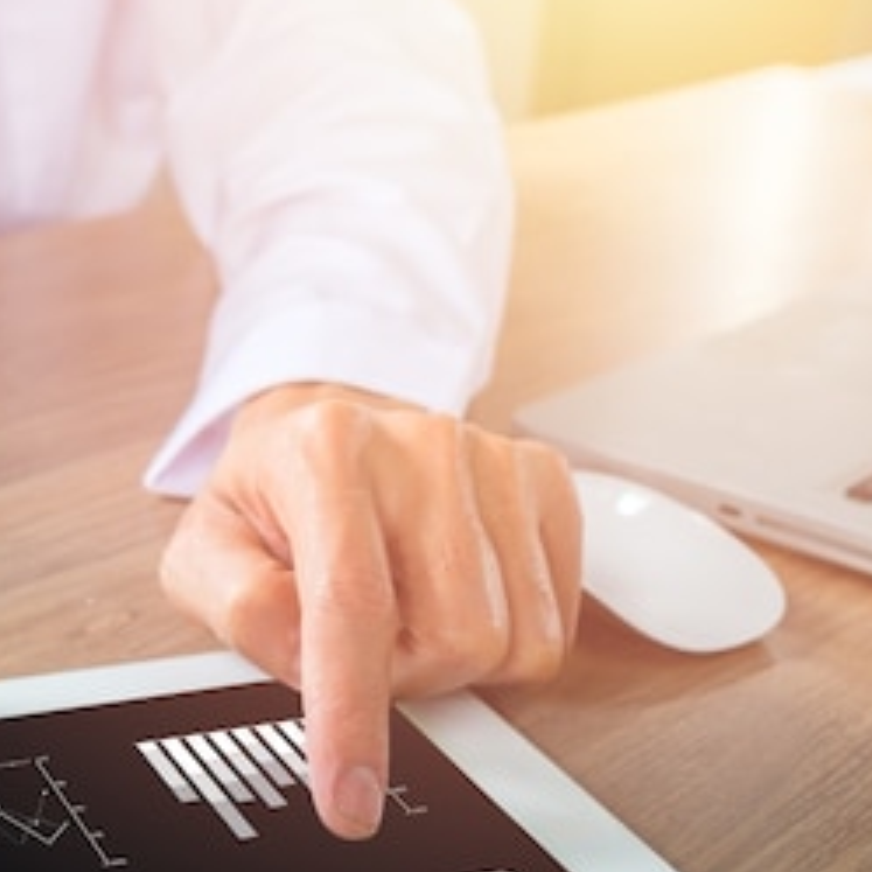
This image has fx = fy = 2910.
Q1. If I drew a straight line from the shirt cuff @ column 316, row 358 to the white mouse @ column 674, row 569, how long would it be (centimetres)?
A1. 14.4 cm.

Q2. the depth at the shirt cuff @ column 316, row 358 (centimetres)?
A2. 83.9 cm.

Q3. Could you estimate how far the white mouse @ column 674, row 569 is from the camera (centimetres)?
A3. 74.0 cm.

